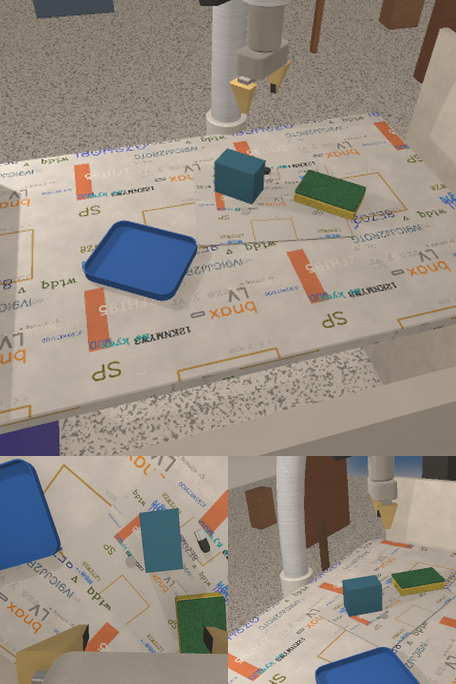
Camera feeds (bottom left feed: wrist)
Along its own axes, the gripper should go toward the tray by 0.210 m left and 0.083 m up.
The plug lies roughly 0.223 m from the fingertips.
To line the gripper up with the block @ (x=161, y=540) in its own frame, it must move 0.050 m up.
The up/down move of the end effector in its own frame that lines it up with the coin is 0.009 m up.
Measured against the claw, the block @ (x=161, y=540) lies right.
